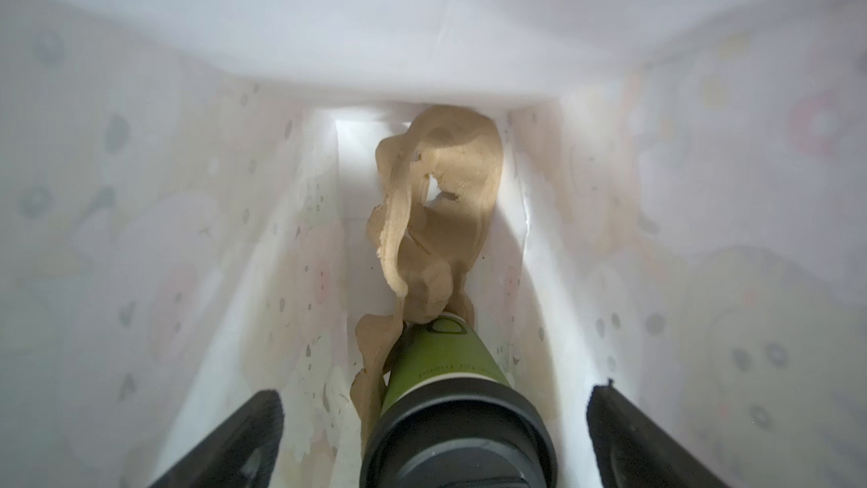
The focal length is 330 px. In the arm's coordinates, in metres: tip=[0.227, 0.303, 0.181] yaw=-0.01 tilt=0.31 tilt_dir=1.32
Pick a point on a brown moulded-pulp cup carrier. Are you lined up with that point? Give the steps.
Brown moulded-pulp cup carrier: pixel (441, 208)
Spot straight below the gripper: (420, 277)
Gap right in the picture ≈ 0.018 m
Gap up in the picture ≈ 0.033 m
Picture right, in the arm's axes = (cos(yaw), sin(yaw)) = (cos(-0.01), sin(-0.01)) = (1.000, -0.010)
Picture up, in the arm's axes = (-sin(yaw), cos(yaw)) = (0.010, 1.000)
Move = gap right * picture right + gap up * picture up = 0.018 * (1.000, -0.010) + 0.033 * (0.010, 1.000) = (0.018, 0.033) m
Goal = tip + move = (0.227, 0.303) + (0.018, 0.033) = (0.245, 0.336) m
Length of the move = sqrt(0.018^2 + 0.033^2) = 0.038 m
Lined up (within 0.02 m)? 0.038 >= 0.02, so no
